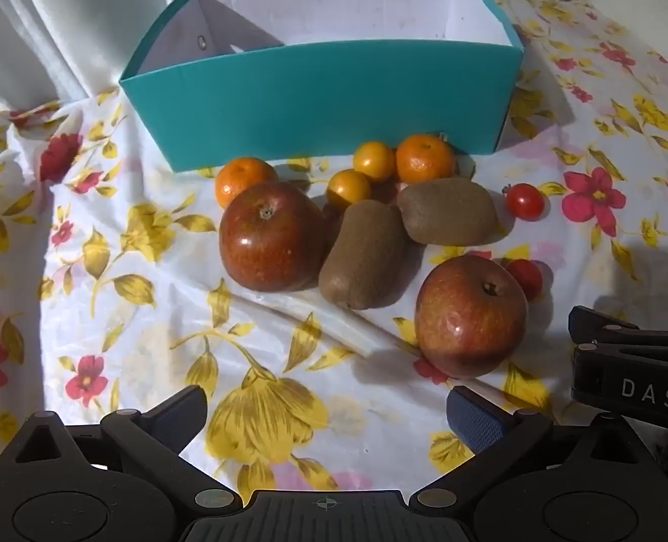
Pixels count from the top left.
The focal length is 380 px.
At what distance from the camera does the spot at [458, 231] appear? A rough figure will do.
0.23 m.

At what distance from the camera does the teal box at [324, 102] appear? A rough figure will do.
0.25 m.

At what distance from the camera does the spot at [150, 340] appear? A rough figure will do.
0.24 m.

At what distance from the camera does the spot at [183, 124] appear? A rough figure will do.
0.26 m.

